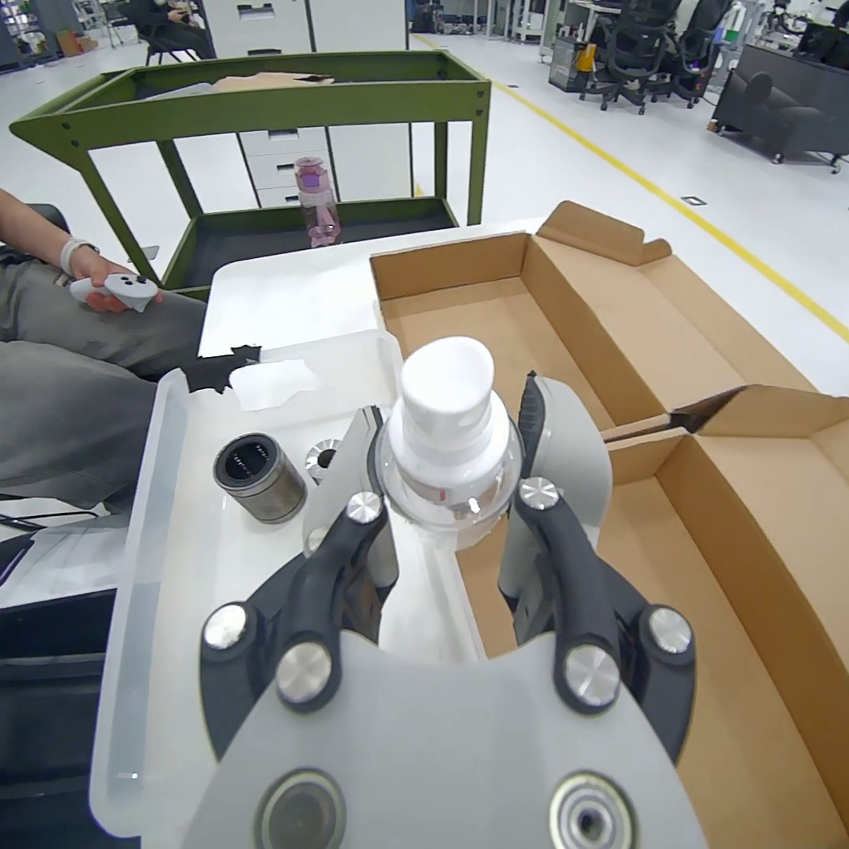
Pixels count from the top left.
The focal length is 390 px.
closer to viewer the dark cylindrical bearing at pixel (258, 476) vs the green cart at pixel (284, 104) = The dark cylindrical bearing.
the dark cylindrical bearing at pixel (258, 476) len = 8.1 cm.
